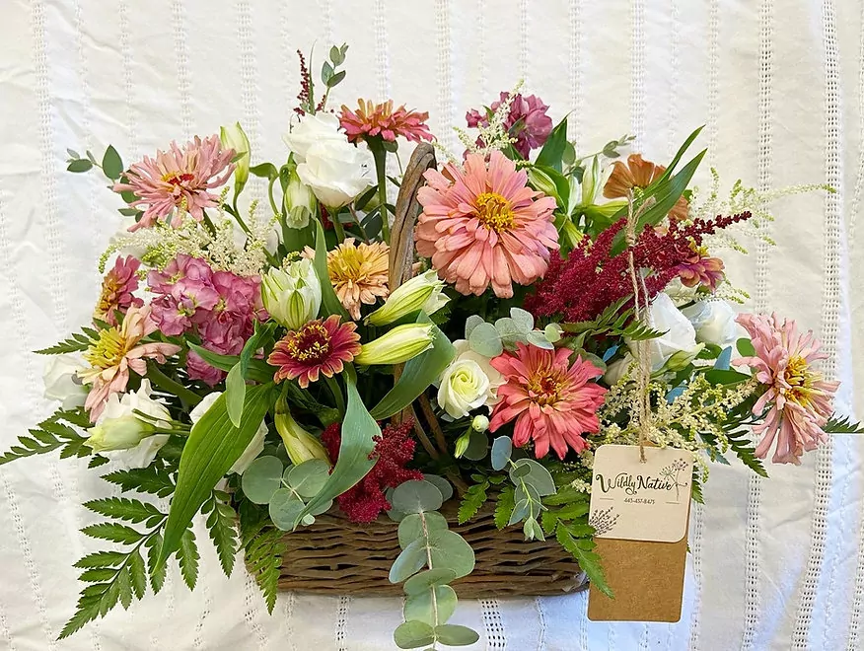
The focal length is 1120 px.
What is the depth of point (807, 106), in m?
0.795
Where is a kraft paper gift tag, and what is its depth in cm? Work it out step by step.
Pixel: (641, 532)
Endpoints: (637, 620), (647, 445)
Span in pixels = √((647 − 637)² + (620 − 445)²) = 175 px
True span ≈ 9.3 cm
Depth = focal length × true span ÷ span in pixels = 1120 × 9.3 ÷ 175 = 59.5 cm
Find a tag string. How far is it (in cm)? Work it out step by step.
Pixel: (642, 343)
Endpoints: (632, 191), (644, 462)
Span in pixels = √((644 − 632)² + (462 − 191)²) = 271 px
True span ≈ 13.9 cm
Depth = focal length × true span ÷ span in pixels = 1120 × 13.9 ÷ 271 = 57.4 cm
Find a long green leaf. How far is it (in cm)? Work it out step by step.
Pixel: (211, 460)
Endpoints: (160, 564), (258, 385)
Span in pixels = √((258 − 160)² + (564 − 385)²) = 204 px
True span ≈ 9.8 cm
Depth = focal length × true span ÷ span in pixels = 1120 × 9.8 ÷ 204 = 53.8 cm
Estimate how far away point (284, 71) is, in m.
0.817
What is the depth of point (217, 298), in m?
0.564
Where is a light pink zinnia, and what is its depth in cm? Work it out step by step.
Pixel: (788, 388)
Endpoints: (774, 315), (800, 463)
Span in pixels = √((800 − 774)² + (463 − 315)²) = 150 px
True span ≈ 7.8 cm
Depth = focal length × true span ÷ span in pixels = 1120 × 7.8 ÷ 150 = 58.2 cm
